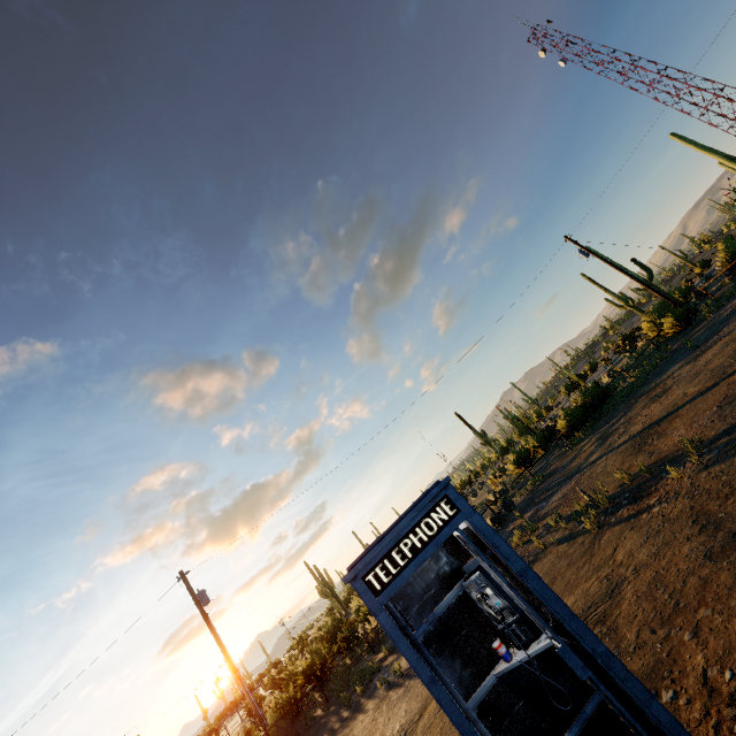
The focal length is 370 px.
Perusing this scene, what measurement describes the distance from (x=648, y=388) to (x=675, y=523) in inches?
477

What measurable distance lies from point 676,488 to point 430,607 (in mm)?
5943

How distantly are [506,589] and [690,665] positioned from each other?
2.54m

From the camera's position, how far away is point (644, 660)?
404cm

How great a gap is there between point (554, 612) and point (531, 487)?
16869 millimetres

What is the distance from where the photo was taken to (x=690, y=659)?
3596 mm

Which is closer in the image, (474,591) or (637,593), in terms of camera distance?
(474,591)

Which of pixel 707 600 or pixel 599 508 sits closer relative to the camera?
pixel 707 600

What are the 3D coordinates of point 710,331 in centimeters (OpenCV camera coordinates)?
(1397, -148, 1503)

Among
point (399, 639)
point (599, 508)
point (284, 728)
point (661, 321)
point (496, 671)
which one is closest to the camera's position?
point (399, 639)

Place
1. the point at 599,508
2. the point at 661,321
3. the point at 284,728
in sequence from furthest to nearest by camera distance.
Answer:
the point at 661,321 > the point at 284,728 > the point at 599,508

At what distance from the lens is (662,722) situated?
6.88 feet

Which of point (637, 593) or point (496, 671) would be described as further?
point (637, 593)

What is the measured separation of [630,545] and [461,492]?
58.5m

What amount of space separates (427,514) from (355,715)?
38.8ft

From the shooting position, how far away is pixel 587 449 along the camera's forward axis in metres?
15.3

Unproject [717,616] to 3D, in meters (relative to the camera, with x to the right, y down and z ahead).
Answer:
(3.53, 2.52, 3.72)

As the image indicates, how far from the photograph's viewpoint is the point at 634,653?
13.9 ft

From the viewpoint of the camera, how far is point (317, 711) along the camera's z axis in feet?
48.8

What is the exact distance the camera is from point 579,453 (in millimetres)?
15961

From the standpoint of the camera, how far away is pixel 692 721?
3104 millimetres

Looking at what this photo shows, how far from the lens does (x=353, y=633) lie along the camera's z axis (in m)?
20.2

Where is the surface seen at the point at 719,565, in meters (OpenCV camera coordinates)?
(4.06, 2.28, 4.25)
